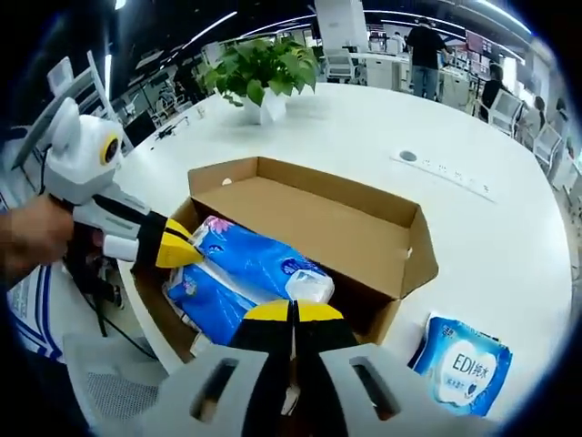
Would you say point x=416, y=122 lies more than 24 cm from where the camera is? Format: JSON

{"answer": true}

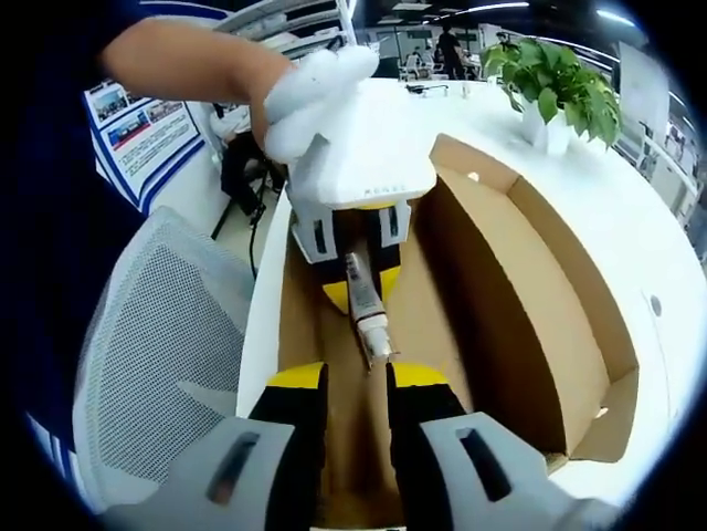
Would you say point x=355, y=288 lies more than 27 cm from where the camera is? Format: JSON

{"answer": false}

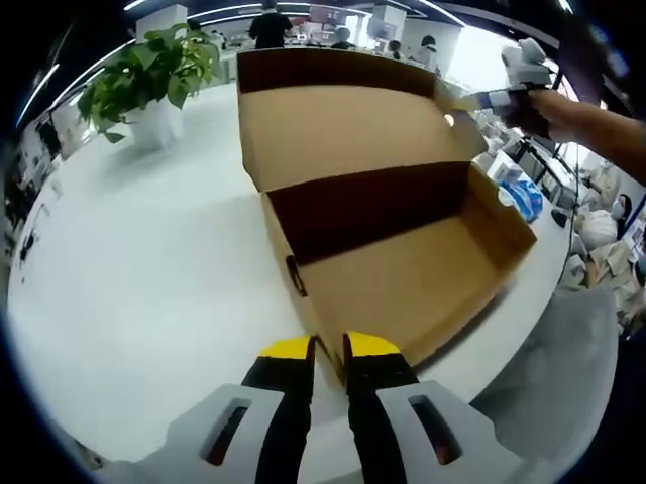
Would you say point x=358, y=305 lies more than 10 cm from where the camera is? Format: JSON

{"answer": true}

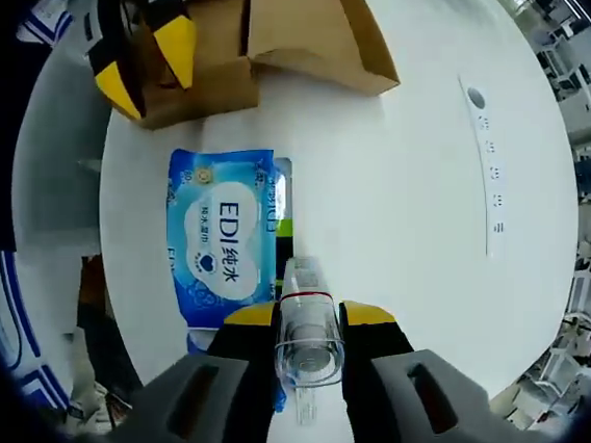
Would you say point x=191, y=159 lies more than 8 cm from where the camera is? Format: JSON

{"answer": true}

